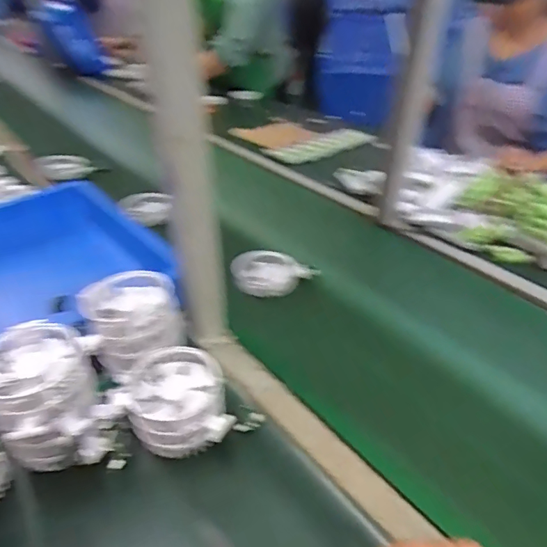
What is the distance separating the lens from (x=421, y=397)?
0.58m

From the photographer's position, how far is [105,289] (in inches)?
20.59

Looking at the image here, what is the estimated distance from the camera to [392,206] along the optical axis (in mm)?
857

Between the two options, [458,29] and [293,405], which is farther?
[458,29]

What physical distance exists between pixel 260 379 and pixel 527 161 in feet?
3.35

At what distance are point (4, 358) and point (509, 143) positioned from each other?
49.82 inches

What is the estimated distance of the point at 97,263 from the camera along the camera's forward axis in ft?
2.29

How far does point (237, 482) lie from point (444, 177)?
2.413 ft

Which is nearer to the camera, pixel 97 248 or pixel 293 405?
pixel 293 405

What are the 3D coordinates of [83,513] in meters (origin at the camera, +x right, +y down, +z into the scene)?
(-0.180, 0.228, 0.419)

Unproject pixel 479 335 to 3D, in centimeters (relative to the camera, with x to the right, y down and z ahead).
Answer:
(30.2, 9.0, 64.7)

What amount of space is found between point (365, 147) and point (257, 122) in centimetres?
40.7

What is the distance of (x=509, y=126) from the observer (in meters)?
1.17

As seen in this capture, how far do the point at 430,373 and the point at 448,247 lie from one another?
297 millimetres

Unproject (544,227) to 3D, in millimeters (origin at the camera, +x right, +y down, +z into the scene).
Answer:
(468, -79, 762)

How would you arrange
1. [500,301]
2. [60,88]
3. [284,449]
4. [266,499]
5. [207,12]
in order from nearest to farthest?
[266,499], [284,449], [500,301], [207,12], [60,88]

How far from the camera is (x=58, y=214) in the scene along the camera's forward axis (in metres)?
0.73

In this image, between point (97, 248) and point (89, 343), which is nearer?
point (89, 343)

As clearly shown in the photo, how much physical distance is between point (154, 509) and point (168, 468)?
0.04 m

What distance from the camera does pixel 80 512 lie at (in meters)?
0.42

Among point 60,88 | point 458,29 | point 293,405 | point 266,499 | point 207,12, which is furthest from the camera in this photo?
point 60,88

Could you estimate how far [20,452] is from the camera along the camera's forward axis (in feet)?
1.39

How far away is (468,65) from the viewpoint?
1231mm
